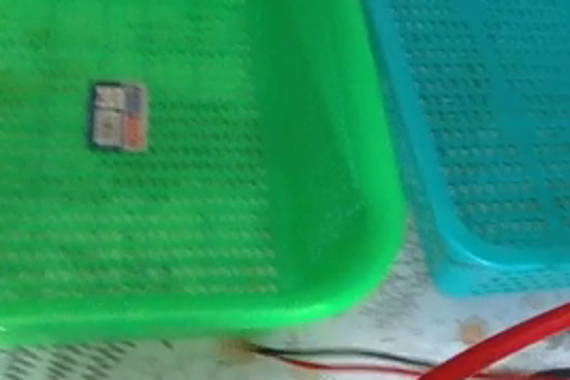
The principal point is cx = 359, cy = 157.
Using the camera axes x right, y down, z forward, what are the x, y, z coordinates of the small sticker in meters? (-0.147, -0.017, 0.508)
